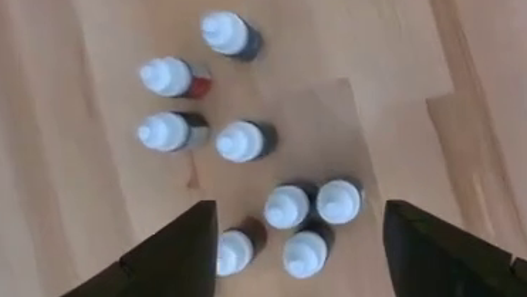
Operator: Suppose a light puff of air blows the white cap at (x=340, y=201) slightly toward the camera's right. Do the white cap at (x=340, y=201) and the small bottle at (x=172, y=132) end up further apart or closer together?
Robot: further apart
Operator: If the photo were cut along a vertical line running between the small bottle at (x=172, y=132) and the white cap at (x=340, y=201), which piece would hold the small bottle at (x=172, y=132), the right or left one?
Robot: left
